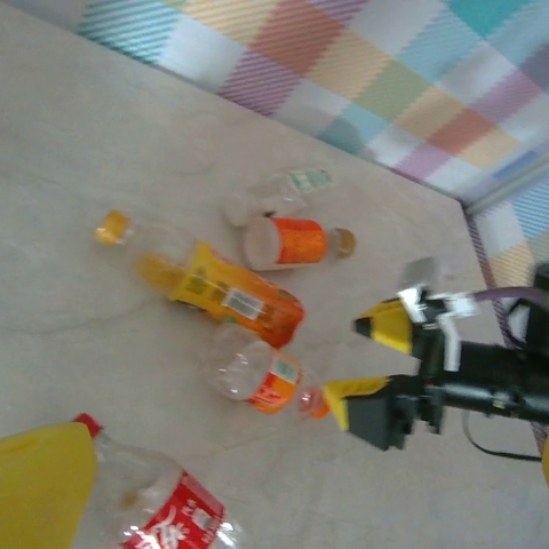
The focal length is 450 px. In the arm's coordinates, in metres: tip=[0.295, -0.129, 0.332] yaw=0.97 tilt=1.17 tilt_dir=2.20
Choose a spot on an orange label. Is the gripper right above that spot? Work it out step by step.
Orange label: at (302, 235)
Going straight down, the gripper lands at: (22, 536)
Error right in the image ≈ 0.171 m
Error up in the image ≈ 0.294 m
Image right, in the arm's axes = (cos(yaw), sin(yaw)) = (cos(0.97), sin(0.97)) = (0.565, 0.825)
Image up, in the arm's axes = (-sin(yaw), cos(yaw)) = (-0.825, 0.565)
Move = error right × image right + error up × image up = 0.171 × (0.565, 0.825) + 0.294 × (-0.825, 0.565) = (-0.146, 0.307) m
New position = tip + move = (0.295, -0.129) + (-0.146, 0.307) = (0.149, 0.178) m
Length of the move = √((-0.146)² + 0.307²) = 0.340 m
Lined up (within 0.02 m)? 0.340 ≥ 0.02, so no
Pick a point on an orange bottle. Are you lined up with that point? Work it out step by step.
Orange bottle: at (180, 265)
Going straight down, the gripper lands at: (22, 536)
Error right in the image ≈ 0.048 m
Error up in the image ≈ 0.208 m
Image right, in the arm's axes = (cos(yaw), sin(yaw)) = (cos(0.97), sin(0.97)) = (0.565, 0.825)
Image up, in the arm's axes = (-sin(yaw), cos(yaw)) = (-0.825, 0.565)
Move = error right × image right + error up × image up = 0.048 × (0.565, 0.825) + 0.208 × (-0.825, 0.565) = (-0.144, 0.157) m
New position = tip + move = (0.295, -0.129) + (-0.144, 0.157) = (0.151, 0.028) m
Length of the move = √((-0.144)² + 0.157²) = 0.213 m
Lined up (within 0.02 m)? 0.213 ≥ 0.02, so no
